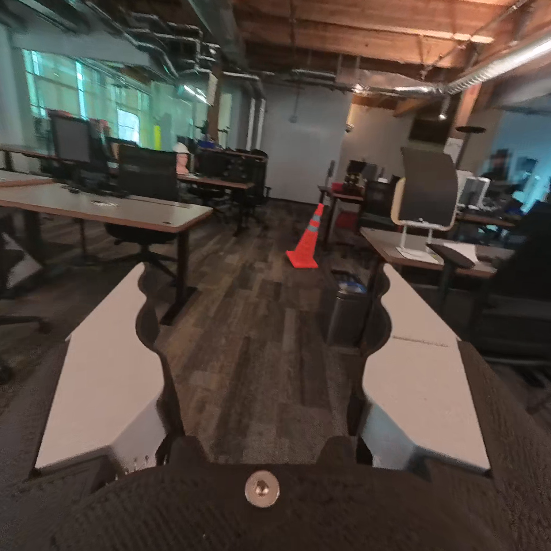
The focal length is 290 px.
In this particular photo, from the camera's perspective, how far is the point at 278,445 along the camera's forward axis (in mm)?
1163

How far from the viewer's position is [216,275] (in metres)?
2.723

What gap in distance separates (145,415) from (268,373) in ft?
5.189

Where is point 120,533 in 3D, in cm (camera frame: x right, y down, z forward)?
(-2.4, 4.0, 4.3)

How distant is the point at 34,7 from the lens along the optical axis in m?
4.687

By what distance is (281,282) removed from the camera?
2.788 meters

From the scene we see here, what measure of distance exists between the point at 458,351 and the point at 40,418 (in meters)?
0.106

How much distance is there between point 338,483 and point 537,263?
128.6 centimetres

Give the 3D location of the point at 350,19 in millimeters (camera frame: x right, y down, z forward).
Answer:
(1089, -3767, 4548)

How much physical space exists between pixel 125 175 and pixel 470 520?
107.57 inches

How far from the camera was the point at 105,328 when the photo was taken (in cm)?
8.8

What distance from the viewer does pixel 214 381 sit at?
1.446m

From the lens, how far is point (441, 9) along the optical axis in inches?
174.58

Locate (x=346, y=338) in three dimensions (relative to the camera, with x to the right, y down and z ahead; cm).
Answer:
(45.5, 42.1, 192.4)

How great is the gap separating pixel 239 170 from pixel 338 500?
13.968 feet

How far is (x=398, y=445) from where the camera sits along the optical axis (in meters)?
0.063

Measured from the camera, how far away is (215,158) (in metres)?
4.390

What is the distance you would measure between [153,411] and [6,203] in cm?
204.1
